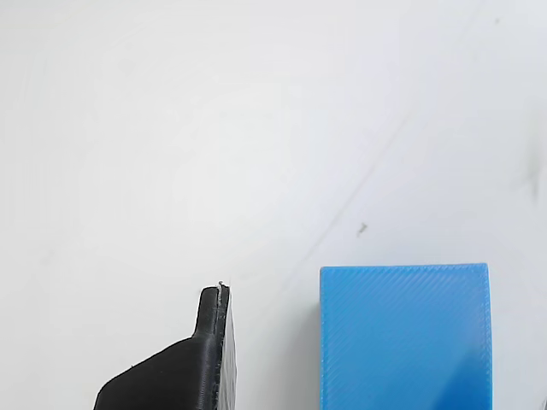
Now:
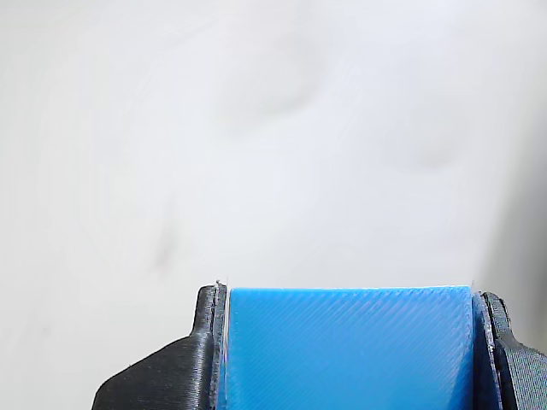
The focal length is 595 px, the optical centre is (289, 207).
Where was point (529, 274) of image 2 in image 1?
out of view
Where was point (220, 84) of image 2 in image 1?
out of view
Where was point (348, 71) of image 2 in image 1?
out of view
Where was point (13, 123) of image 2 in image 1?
out of view
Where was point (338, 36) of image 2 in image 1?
out of view
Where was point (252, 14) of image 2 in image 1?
out of view
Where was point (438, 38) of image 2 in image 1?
out of view
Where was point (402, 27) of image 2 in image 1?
out of view
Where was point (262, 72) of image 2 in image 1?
out of view
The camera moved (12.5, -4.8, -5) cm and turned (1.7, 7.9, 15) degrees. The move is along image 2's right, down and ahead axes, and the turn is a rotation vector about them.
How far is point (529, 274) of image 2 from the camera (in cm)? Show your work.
In image 1: out of view, so can't triangulate
Depth by eye ≈ 25.9 cm
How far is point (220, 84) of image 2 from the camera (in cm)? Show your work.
In image 1: out of view, so can't triangulate
Depth by eye ≈ 29.1 cm
